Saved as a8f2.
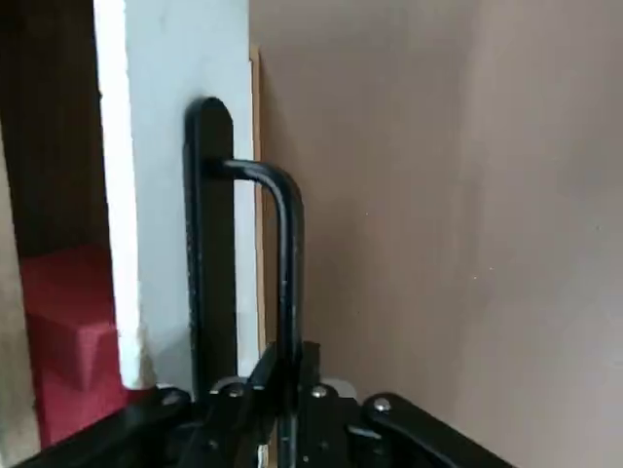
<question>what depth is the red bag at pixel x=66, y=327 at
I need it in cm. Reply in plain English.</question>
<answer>The depth is 11.9 cm.</answer>
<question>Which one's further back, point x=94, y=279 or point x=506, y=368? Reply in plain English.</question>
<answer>Looks like point x=506, y=368.</answer>
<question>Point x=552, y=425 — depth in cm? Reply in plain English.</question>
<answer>Looks like 27.4 cm.</answer>
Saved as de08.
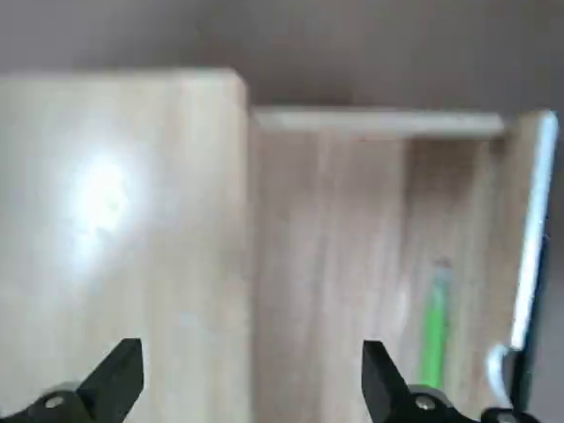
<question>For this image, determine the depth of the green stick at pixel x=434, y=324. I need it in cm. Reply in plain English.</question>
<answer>That's 32.2 cm.</answer>
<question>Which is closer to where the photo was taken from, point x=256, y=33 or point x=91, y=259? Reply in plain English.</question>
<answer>Point x=91, y=259 is nearer the lens.</answer>
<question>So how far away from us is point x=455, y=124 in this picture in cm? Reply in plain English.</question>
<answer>26.1 cm.</answer>
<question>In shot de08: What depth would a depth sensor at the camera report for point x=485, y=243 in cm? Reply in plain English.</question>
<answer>I'd say 29.7 cm.</answer>
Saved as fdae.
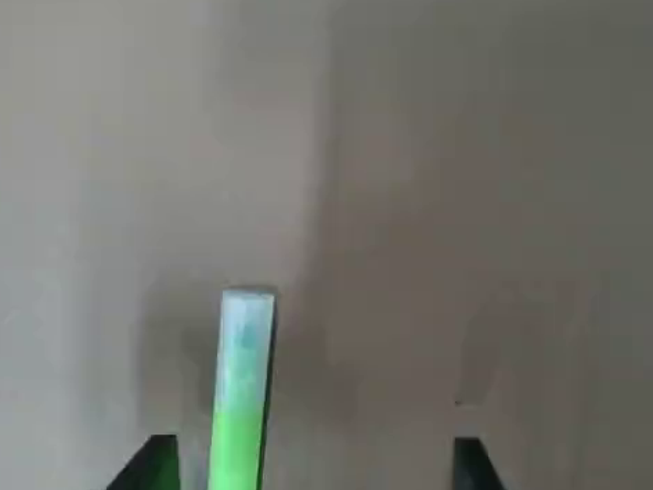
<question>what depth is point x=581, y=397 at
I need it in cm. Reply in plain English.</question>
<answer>Roughly 16.2 cm from the viewpoint.</answer>
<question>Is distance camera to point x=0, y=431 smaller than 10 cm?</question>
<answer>No</answer>
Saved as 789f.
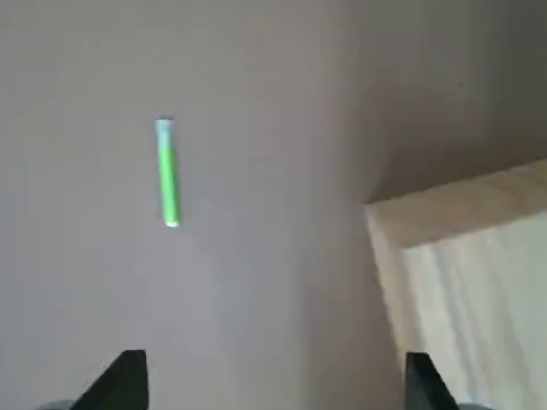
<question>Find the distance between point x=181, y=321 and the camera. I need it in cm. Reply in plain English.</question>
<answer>It's about 58.5 cm away.</answer>
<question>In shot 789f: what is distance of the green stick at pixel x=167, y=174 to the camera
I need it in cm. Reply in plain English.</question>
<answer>Estimated at 55.6 cm.</answer>
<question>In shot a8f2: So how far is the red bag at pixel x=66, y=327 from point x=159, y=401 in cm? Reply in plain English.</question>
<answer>That's roughly 4.2 cm.</answer>
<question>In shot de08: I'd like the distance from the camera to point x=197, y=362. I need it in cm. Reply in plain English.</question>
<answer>I'd say 20.1 cm.</answer>
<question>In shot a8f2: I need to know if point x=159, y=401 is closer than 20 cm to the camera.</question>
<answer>Yes</answer>
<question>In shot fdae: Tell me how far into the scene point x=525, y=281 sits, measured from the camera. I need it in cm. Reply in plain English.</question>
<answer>16.0 cm from the camera.</answer>
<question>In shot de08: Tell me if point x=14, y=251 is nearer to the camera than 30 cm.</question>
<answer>Yes</answer>
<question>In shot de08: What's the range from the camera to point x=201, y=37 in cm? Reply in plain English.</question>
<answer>That's 38.3 cm.</answer>
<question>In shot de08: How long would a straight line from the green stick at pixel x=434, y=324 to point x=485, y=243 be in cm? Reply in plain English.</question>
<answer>approx 8.2 cm</answer>
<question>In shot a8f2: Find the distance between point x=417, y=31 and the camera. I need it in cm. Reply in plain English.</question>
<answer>Roughly 25.6 cm.</answer>
